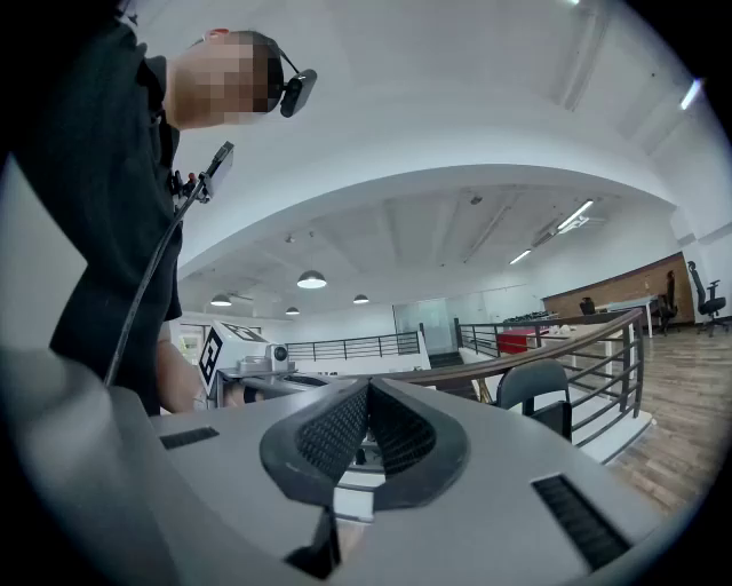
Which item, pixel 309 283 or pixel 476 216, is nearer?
pixel 309 283

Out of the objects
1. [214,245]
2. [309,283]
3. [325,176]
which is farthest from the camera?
[309,283]

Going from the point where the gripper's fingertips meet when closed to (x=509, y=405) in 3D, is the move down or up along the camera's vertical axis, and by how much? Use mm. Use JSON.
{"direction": "down", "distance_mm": 472}

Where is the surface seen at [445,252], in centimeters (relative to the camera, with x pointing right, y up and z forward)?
(237.7, 126.6, 522.5)

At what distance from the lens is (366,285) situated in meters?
6.74

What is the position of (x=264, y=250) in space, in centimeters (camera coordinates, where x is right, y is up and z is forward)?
(-238.6, 94.4, 349.5)

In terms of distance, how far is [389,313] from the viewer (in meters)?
6.70

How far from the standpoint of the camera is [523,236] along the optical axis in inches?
157.15

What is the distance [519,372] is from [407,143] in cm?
148.3

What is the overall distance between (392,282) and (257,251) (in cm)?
468.5

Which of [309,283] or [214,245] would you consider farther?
[309,283]

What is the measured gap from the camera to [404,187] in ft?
3.40

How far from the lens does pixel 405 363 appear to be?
6.10 m

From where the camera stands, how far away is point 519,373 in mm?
625

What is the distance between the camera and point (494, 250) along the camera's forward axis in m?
5.00

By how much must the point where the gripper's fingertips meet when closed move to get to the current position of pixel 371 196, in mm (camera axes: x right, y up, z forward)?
(8, 709, 995)

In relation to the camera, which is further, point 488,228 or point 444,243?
point 444,243

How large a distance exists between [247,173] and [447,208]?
3.45 m

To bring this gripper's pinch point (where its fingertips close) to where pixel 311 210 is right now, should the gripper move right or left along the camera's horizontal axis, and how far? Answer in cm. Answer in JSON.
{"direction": "left", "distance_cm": 42.3}

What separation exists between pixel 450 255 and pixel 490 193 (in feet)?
9.28

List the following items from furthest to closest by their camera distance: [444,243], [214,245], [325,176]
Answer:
[444,243] → [214,245] → [325,176]

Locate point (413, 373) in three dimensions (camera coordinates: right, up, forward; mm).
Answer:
(217, -418, 828)

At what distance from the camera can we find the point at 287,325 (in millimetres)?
7200

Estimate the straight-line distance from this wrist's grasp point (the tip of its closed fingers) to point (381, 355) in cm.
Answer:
668.6

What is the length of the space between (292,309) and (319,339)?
174.7cm

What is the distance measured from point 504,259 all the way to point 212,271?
973.7cm

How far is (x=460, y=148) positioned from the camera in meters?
0.87
